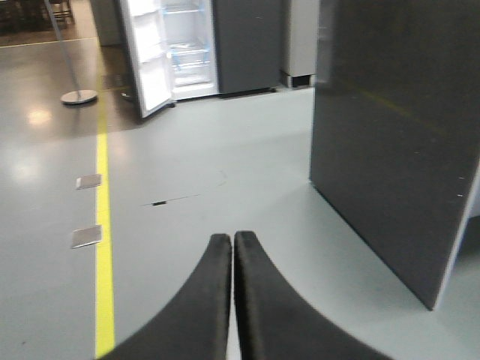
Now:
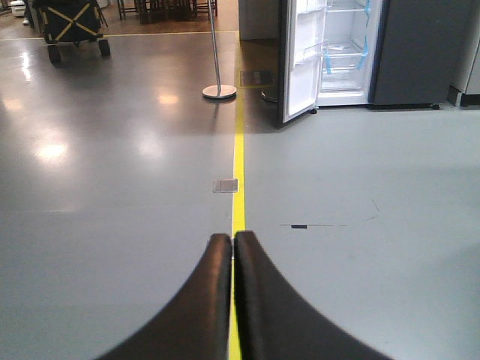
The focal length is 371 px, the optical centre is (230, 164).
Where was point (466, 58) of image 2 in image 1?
[289, 47]
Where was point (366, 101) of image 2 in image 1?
[217, 91]
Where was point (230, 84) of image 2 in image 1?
[91, 88]
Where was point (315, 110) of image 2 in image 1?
[173, 104]
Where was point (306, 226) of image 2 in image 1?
[165, 202]
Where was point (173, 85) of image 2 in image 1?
[30, 95]
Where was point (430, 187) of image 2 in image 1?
[265, 153]
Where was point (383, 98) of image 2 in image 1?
[230, 87]
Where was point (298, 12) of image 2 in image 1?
[133, 14]
